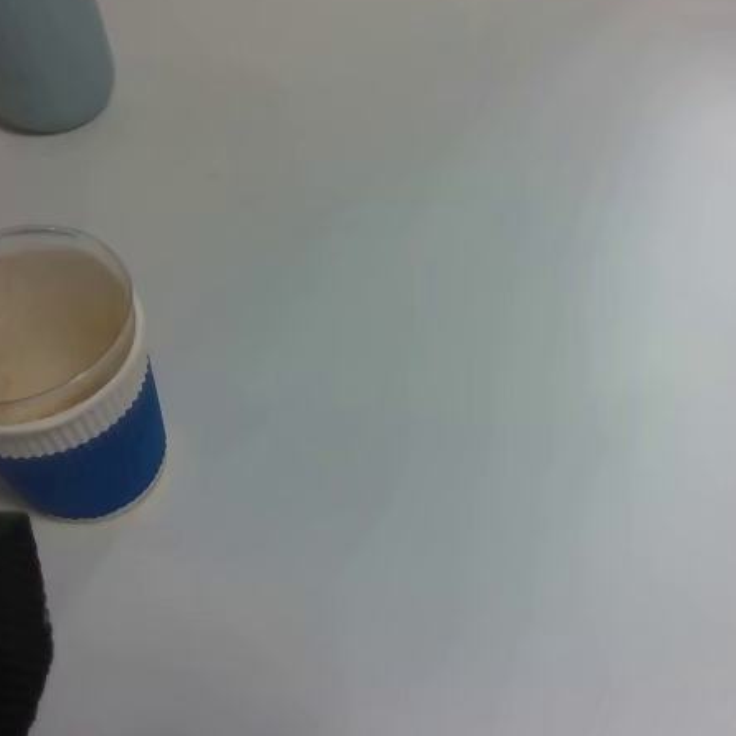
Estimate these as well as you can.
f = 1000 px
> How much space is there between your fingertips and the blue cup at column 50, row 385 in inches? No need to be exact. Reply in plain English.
Straight-line range from the fingertips to the blue cup at column 50, row 385: 9 inches.
